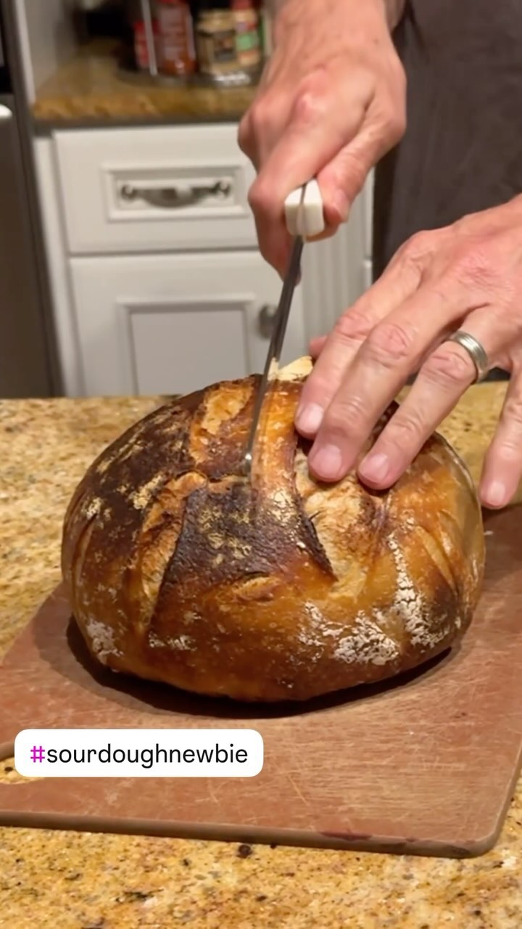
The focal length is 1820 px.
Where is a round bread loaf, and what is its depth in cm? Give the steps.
Position in the image: (267, 556)
Edge pixels: (66, 533), (482, 574)
Size in pixels = sqrt((482 - 66)^2 + (574 - 533)^2) = 418 px
Physical size: about 23.6 cm
Depth = focal length * physical size / size in pixels = 1820 * 23.6 / 418 = 102.8 cm
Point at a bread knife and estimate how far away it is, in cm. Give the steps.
Position in the image: (299, 231)
Edge pixels: (246, 473), (313, 180)
Size in pixels = sqrt((313 - 246)^2 + (473 - 180)^2) = 301 px
Physical size: about 18.3 cm
Depth = focal length * physical size / size in pixels = 1820 * 18.3 / 301 = 110.7 cm
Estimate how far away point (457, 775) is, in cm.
98.2
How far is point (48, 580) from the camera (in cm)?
116.0
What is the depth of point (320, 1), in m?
1.247
